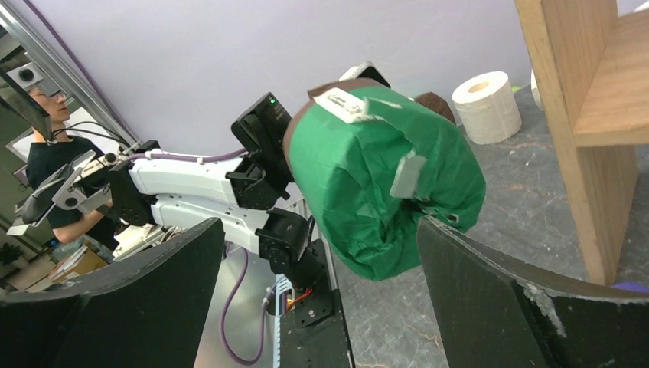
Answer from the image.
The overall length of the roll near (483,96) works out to 5.4 inches.
